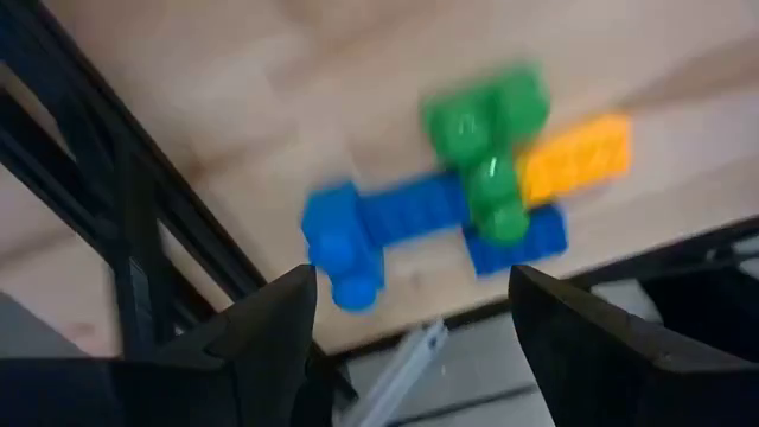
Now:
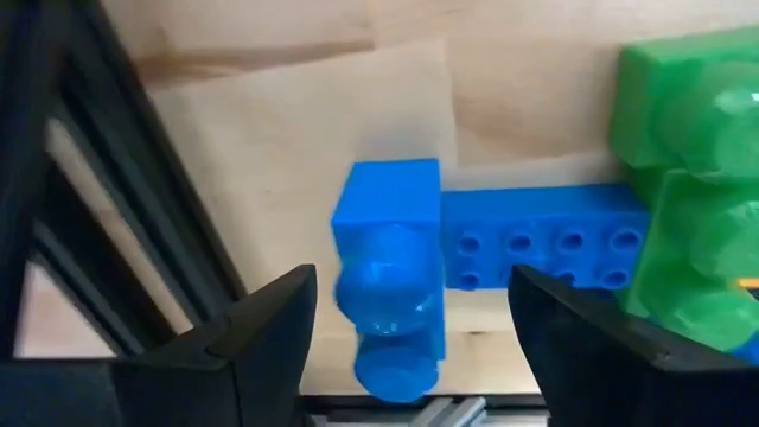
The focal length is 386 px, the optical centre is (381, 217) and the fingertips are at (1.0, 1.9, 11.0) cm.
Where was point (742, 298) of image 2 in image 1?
[512, 209]
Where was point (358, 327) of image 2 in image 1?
[329, 275]
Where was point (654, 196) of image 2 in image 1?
[458, 174]
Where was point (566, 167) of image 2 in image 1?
[420, 168]
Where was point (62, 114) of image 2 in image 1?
[159, 214]
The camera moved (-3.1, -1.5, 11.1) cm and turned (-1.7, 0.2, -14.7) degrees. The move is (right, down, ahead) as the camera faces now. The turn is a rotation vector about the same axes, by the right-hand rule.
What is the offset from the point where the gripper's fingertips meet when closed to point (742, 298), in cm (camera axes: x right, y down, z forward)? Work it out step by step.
In image 1: (512, 209)
Lens distortion: small
Without the rotation = (512, 209) rotated by (1.7, -0.2, 14.7) degrees = (510, 231)
Parallax in x = 510 - 742 = -232 px
Pixels from centre = 510 - 381 = 129 px
Depth = (focal length * move right - pixels from centre * move ahead) / parallax = (386 * (-3.1) - 129 * 11.1) / (-232) = (-1196.6 - 1431.9) / (-232) = -2628.5 / (-232) = 11.3 cm
Right of the camera = (x - centre x) * depth / focal length = (742 - 381) * 11.3 / 386 = 10.6 cm
Down from the camera = (y - centre y) * depth / focal length = (298 - 217) * 11.3 / 386 = 2.4 cm
Offset = (right, down, depth) - fingertips = (10.6, 2.4, 11.3) - (1.0, 1.9, 11.0) = (9.6, 0.5, 0.3) cm
If I closed now, would that point be between the fingertips? no
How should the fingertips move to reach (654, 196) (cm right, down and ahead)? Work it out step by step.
In image 1: (458, 174)
Lens distortion: small
Without the rotation = (458, 174) rotated by (1.7, -0.2, 14.7) degrees = (467, 183)
Parallax in x = 467 - 654 = -187 px
Pixels from centre = 467 - 381 = 86 px
Depth = (focal length * move right - pixels from centre * move ahead) / parallax = (386 * (-3.1) - 86 * 11.1) / (-187) = (-1196.6 - 954.6) / (-187) = -2151.2 / (-187) = 11.5 cm
Right of the camera = (x - centre x) * depth / focal length = (654 - 381) * 11.5 / 386 = 8.1 cm
Down from the camera = (y - centre y) * depth / focal length = (196 - 217) * 11.5 / 386 = -0.6 cm
Offset = (right, down, depth) - fingertips = (8.1, -0.6, 11.5) - (1.0, 1.9, 11.0) = (7.1, -2.5, 0.5) cm
If I closed now, would that point be between the fingertips? no
